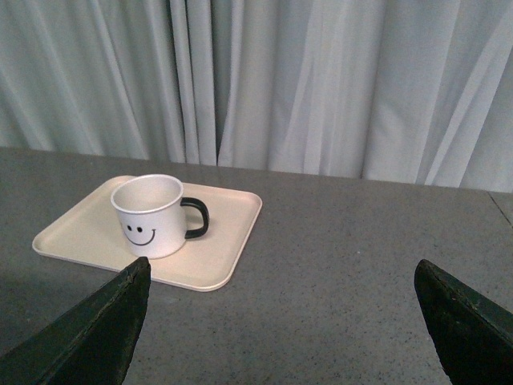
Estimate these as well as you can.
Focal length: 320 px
(1) Should the hand be moved left or right to match up with the handle?
Solution: left
(2) Should the hand be moved left or right to match up with the mug?
Solution: left
(3) Does the TCP fall short of the handle after 50 centimetres along its heading? Return a boolean.
Solution: false
(4) Suppose you drive the end effector forward by 60 centimetres. Would you still come up short of the mug? Return a boolean.
Solution: false
